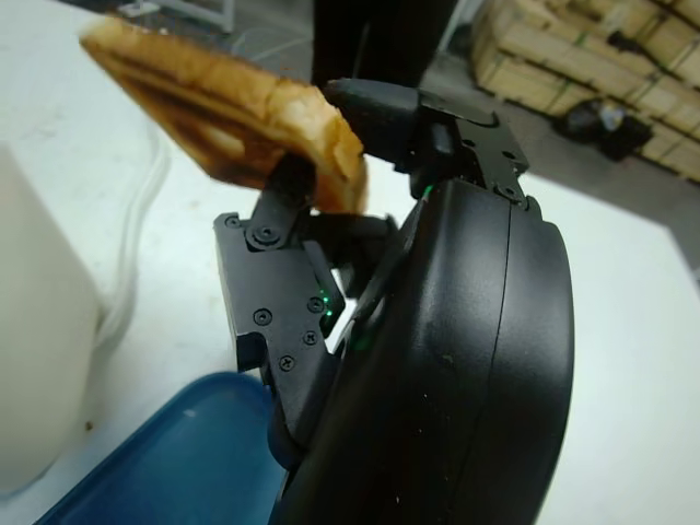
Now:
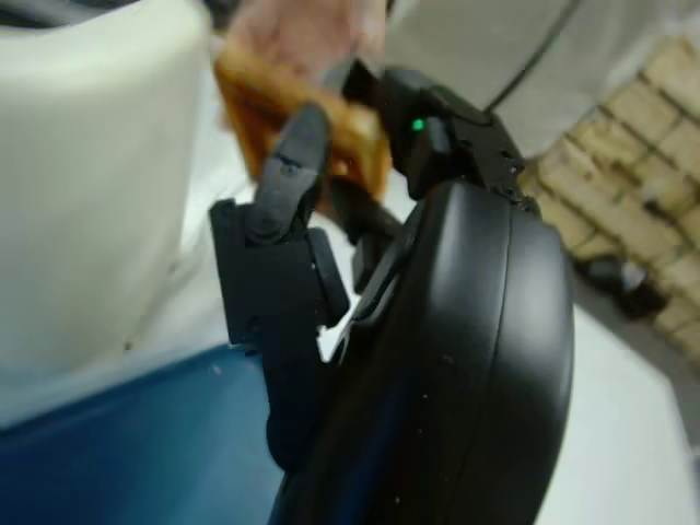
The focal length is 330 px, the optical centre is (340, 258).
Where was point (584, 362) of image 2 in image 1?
[578, 242]
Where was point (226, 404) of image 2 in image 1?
[214, 444]
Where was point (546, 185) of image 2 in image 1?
[506, 49]
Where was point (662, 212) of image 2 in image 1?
[627, 42]
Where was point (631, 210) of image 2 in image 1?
[596, 49]
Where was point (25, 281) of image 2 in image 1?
out of view
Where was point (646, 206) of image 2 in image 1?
[611, 40]
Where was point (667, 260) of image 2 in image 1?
[641, 92]
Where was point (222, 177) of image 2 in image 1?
[130, 187]
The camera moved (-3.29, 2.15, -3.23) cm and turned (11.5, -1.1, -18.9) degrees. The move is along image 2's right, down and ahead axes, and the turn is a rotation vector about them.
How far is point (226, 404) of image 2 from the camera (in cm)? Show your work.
Same point in image 1: (214, 444)
Lens distortion: small
With the camera's turn undone = (214, 444) rotated by (-11.5, 1.1, 18.9) degrees = (133, 480)
Disparity in x = 133 - 226 = -93 px
Pixels from centre = 133 - 340 = -207 px
Depth = (focal length * move right - pixels from centre * move ahead) / disparity = (330 * (-3.29) - (-207) * (-3.23)) / (-93) = (-1085.7 - 668.61) / (-93) = -1754.31 / (-93) = 18.9 cm
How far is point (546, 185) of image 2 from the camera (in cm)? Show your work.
Same point in image 1: (506, 49)
Lens distortion: small
With the camera's turn undone = (506, 49) rotated by (-11.5, 1.1, 18.9) degrees = (545, 188)
Disparity in y = 188 - 185 = 3 px, too small to triangulate
Depth ~ 250.2 cm
